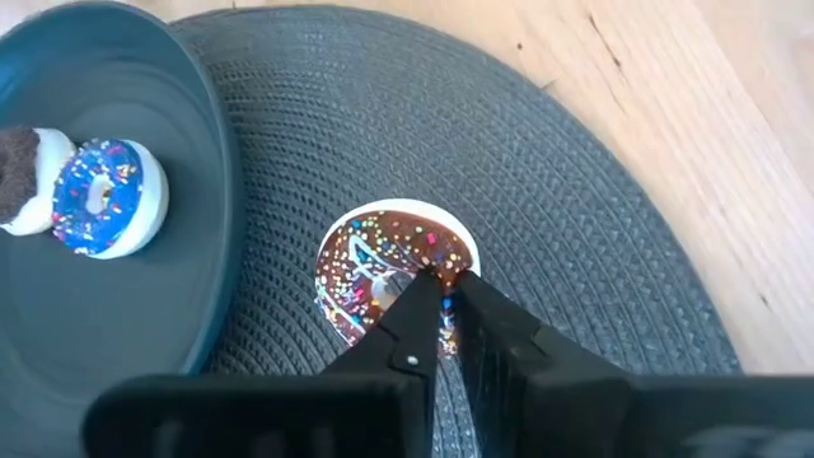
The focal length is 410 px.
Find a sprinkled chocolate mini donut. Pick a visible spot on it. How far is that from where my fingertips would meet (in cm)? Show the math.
Where the fingertips would meet: pixel (446, 300), depth ≈ 10.9 cm
Sprinkled chocolate mini donut: pixel (397, 237), depth ≈ 10.6 cm
Forward = object depth − fingertip depth = 10.6 − 10.9 = -0.3 cm
Right of the fingertips ≈ -1.3 cm
Down from the fingertips ≈ -1.7 cm
Distance = √(forward² + right² + down²) = √((-0.3)² + (-1.3)² + (-1.7)²) = 2.2 cm
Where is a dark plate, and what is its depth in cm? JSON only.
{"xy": [108, 319], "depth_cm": 17.7}
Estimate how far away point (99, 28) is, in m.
0.17
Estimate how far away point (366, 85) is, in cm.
15.7
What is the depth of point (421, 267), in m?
0.11
